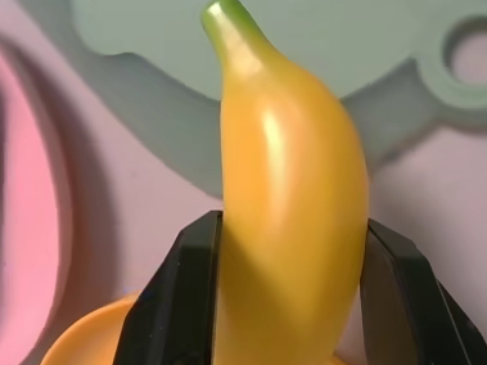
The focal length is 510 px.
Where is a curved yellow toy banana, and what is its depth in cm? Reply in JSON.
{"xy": [296, 184], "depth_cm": 10.9}
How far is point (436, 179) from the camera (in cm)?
16.2
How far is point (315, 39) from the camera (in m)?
0.17
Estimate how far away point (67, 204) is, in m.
0.20
